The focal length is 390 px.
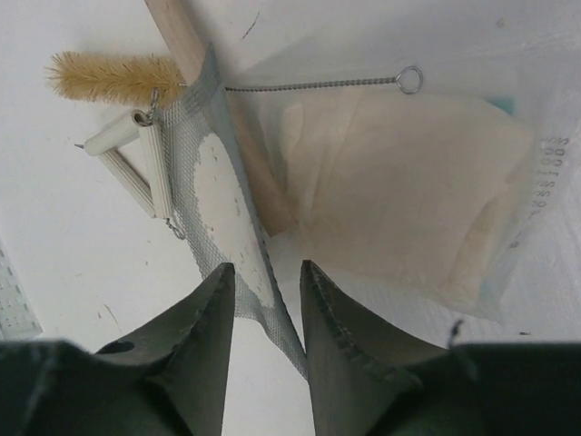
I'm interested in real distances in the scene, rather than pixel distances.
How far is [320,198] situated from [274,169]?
0.027 metres

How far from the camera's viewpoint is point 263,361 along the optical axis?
229 millimetres

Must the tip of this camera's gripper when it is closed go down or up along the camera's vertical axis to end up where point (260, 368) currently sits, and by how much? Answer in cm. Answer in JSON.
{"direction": "down", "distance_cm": 7.0}

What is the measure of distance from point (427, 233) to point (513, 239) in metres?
0.030

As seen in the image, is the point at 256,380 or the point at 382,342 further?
the point at 256,380

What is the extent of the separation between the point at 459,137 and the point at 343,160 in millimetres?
47

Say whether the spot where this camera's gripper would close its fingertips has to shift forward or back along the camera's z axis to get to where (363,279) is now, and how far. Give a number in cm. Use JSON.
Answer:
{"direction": "forward", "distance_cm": 3.2}

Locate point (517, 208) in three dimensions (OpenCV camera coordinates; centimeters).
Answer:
(8.1, -0.3, 14.4)

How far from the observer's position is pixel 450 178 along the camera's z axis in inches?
6.04

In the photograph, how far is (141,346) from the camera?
2.75 inches

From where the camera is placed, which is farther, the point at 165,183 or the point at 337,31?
the point at 165,183

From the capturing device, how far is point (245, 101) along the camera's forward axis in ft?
0.615

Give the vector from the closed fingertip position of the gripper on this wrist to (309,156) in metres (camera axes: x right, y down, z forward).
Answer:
(0.017, -0.047, 0.030)

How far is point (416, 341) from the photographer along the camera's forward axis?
0.074 m

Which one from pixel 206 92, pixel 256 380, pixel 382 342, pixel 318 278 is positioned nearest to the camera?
pixel 382 342

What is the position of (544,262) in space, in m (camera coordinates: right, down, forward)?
(0.093, 0.017, 0.147)

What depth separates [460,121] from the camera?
0.483 feet

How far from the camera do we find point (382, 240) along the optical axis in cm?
17.1

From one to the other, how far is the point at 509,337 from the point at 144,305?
0.721 ft

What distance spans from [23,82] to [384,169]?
261mm

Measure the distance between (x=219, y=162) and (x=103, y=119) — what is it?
0.103m

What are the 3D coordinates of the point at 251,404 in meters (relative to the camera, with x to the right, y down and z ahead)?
(-0.025, 0.118, 0.245)

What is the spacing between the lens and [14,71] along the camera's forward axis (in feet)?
0.877

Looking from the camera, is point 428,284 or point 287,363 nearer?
point 428,284

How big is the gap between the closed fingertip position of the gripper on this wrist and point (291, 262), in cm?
5.2

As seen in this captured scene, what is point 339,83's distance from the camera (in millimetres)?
164

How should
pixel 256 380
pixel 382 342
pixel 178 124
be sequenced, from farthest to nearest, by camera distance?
pixel 256 380 → pixel 178 124 → pixel 382 342
